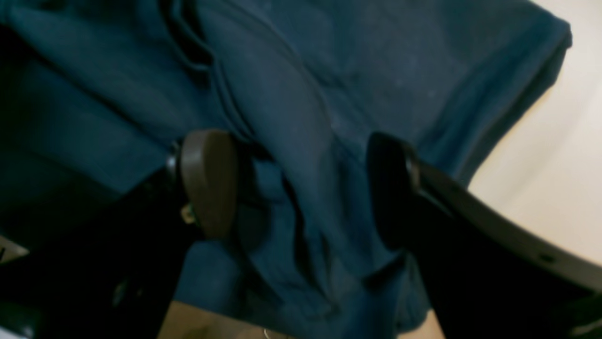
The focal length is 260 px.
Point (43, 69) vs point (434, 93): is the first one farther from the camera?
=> no
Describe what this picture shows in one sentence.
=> Two dark gripper fingers reach over a crumpled dark blue piece of fabric lying on a pale surface.
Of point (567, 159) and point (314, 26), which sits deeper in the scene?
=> point (567, 159)
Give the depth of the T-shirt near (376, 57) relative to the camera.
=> 0.119 m
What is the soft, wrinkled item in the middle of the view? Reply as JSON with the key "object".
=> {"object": "cloth"}
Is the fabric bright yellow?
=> No, it's dark blue.
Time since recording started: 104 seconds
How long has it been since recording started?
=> 104 seconds
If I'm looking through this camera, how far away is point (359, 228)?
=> 0.118 m
